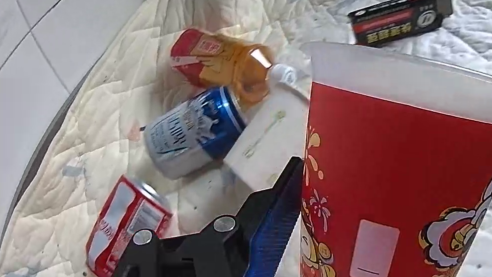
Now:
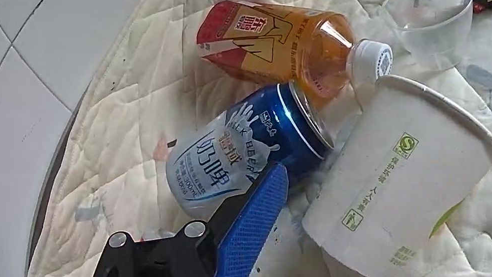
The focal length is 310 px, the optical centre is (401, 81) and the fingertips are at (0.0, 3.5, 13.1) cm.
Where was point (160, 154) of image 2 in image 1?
[133, 136]
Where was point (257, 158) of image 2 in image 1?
[204, 127]
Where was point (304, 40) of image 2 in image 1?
[241, 60]
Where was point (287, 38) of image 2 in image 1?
[231, 58]
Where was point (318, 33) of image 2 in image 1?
[249, 57]
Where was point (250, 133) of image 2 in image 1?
[201, 111]
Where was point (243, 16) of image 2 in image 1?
[204, 41]
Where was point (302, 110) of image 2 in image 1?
[234, 102]
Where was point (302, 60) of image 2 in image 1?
[238, 74]
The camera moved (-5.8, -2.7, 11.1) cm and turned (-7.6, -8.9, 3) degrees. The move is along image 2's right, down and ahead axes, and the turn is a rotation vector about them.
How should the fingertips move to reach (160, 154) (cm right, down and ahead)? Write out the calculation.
Match in image 1: (133, 136)
Lens distortion: too large to triangulate
Depth by eye ≈ 23.0 cm
Right of the camera ≈ -23.7 cm
Down from the camera ≈ 7.2 cm
From the fingertips = (right, down, depth) − fingertips = (-23.7, 7.2, 23.0) − (0.0, 3.5, 13.1) = (-23.7, 3.7, 9.9) cm
Between the fingers? no
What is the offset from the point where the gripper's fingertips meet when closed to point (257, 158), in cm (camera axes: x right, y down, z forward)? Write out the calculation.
Match in image 1: (204, 127)
Lens distortion: too large to triangulate
Depth by eye ≈ 15.8 cm
Right of the camera ≈ -8.1 cm
Down from the camera ≈ 4.4 cm
From the fingertips = (right, down, depth) − fingertips = (-8.1, 4.4, 15.8) − (0.0, 3.5, 13.1) = (-8.1, 0.9, 2.7) cm
Between the fingers? no
